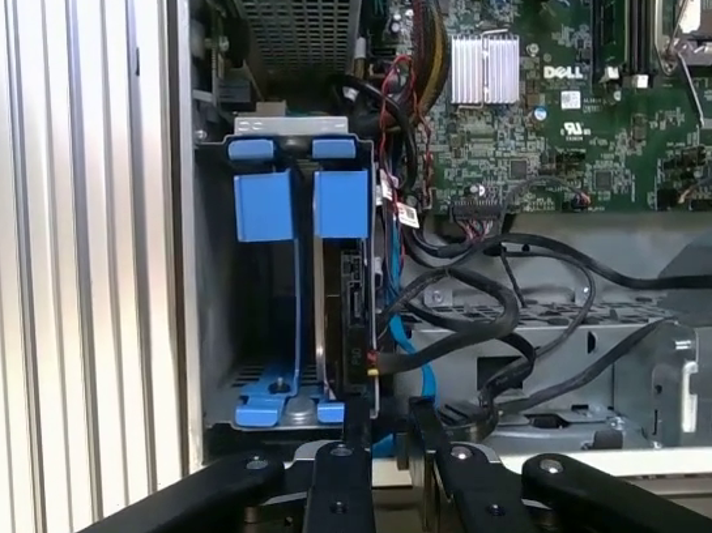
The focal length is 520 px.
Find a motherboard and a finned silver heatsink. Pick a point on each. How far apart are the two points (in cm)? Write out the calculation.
Motherboard: pixel (626, 110), depth ≈ 34.5 cm
Finned silver heatsink: pixel (484, 59), depth ≈ 33.3 cm
Offset across the image ≈ 10.3 cm
Depth offset = 34.5 − 33.3 = 1.2 cm
Total distance = √(offset across the image² + depth offset²) = √(10.3² + 1.2²) = 10.4 cm
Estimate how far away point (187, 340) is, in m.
0.193
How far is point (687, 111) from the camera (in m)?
0.347
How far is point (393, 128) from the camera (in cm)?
29.0
